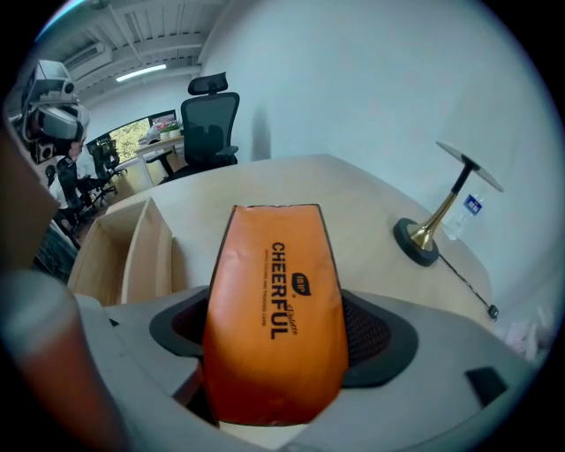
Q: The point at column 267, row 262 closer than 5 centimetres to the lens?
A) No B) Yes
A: A)
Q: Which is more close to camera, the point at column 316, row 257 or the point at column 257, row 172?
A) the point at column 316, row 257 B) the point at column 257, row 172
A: A)
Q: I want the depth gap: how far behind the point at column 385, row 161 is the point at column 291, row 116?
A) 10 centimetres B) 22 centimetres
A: B)
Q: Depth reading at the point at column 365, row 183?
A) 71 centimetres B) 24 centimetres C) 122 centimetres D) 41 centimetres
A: D)
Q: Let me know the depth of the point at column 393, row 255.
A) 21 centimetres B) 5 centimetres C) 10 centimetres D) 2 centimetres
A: A)
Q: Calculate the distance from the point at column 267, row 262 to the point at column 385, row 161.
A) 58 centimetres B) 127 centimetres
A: A)
